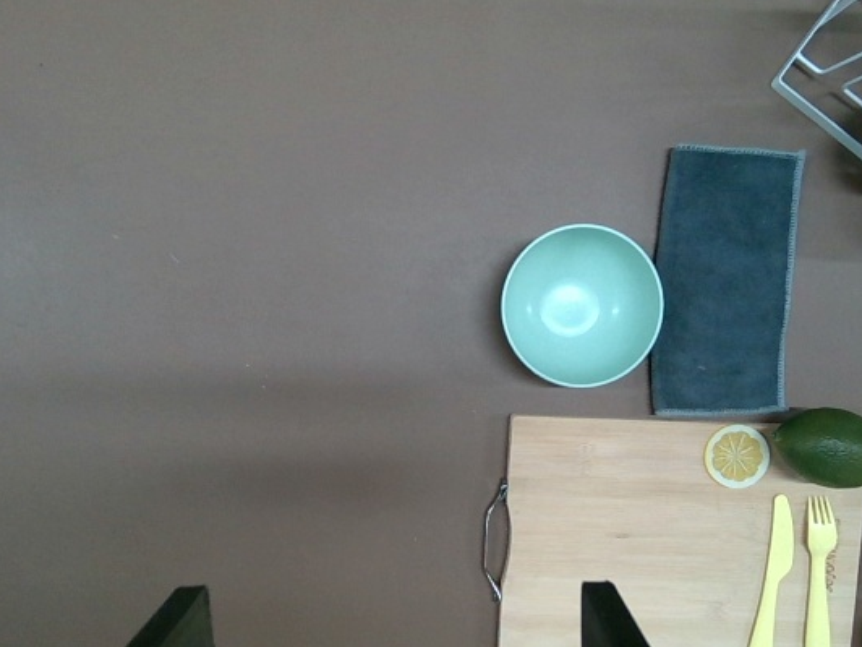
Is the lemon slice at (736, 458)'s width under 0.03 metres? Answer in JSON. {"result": false}
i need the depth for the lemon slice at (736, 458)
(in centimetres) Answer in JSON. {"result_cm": 56.2}
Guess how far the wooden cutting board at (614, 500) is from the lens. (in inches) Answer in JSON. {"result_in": 22.3}
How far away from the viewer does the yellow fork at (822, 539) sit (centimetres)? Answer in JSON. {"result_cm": 56.5}
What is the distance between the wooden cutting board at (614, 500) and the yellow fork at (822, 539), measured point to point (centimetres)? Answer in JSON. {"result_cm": 19.3}
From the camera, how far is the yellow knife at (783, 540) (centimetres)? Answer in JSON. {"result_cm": 56.9}
